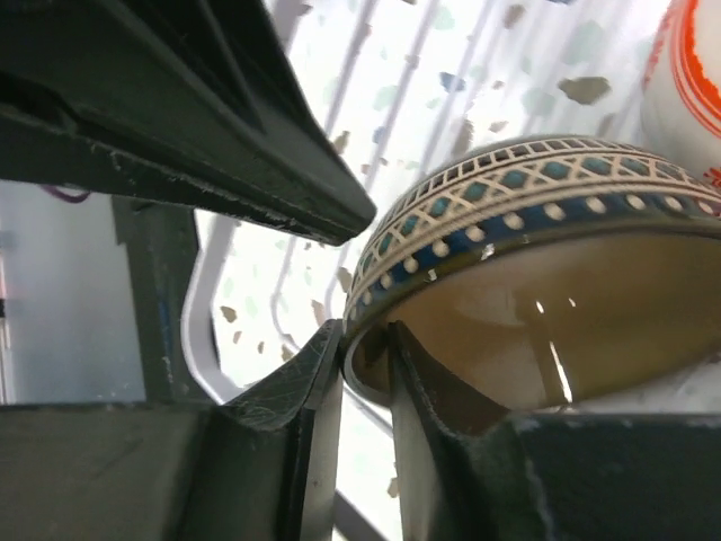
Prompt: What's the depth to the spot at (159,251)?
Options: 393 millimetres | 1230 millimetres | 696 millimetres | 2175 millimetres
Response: 393 millimetres

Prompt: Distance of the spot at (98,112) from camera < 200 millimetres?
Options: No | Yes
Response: Yes

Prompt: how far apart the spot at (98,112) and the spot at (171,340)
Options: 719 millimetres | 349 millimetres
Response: 349 millimetres

